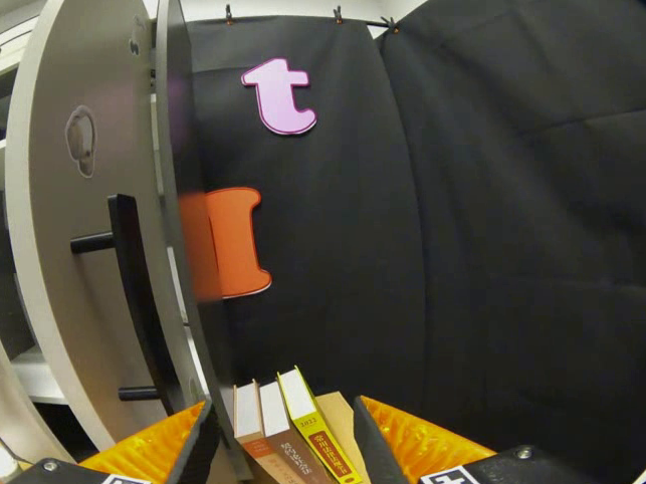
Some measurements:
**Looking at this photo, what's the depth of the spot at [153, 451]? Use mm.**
About 82 millimetres.

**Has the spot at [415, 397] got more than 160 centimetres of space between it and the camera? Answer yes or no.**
No.

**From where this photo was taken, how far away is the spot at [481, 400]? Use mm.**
About 702 millimetres.

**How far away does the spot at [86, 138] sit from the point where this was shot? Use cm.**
About 15.5 centimetres.

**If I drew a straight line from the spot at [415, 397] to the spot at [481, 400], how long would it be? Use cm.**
About 29.0 centimetres.

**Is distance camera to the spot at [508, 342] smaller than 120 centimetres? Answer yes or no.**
Yes.

